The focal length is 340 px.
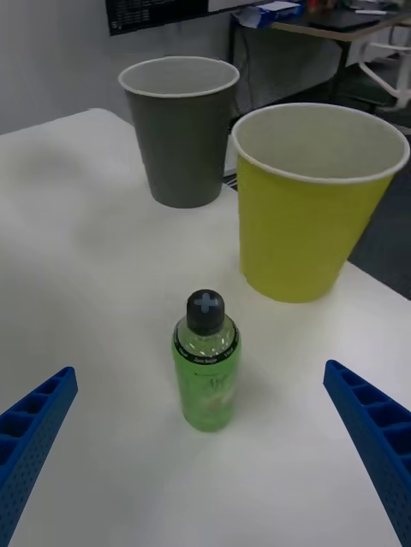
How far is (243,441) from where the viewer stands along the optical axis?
1.254 ft

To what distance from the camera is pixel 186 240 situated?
2.046 feet

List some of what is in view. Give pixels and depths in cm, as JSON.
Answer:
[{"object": "green bin", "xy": [313, 203], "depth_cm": 36.3}, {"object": "bottle", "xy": [206, 377], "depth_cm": 28.5}]

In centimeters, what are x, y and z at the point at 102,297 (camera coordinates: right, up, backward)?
(-15.8, -3.3, -53.6)

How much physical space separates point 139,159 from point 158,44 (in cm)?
148.5

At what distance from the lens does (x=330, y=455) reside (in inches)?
14.54

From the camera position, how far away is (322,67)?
3018mm

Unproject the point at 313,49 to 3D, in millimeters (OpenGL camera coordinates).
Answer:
(934, 1903, -2779)

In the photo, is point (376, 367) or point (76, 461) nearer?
point (76, 461)

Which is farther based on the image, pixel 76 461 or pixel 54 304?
pixel 54 304

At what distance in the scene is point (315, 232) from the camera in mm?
396

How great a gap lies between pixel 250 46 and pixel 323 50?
0.971 meters

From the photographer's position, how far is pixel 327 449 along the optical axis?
0.374m

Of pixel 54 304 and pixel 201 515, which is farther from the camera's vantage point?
pixel 54 304

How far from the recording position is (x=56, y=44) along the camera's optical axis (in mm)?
1574

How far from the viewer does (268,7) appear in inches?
73.90

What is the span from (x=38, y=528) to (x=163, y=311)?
0.288 m

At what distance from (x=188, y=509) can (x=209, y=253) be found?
382 millimetres
